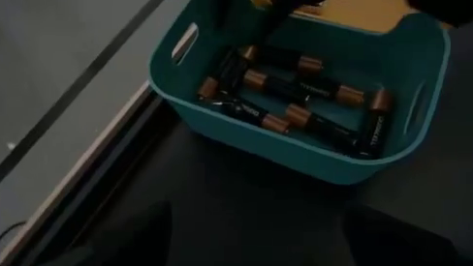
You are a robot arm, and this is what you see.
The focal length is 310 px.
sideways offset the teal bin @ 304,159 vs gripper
0.031 m right.
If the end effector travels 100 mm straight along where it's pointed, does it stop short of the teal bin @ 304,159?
no
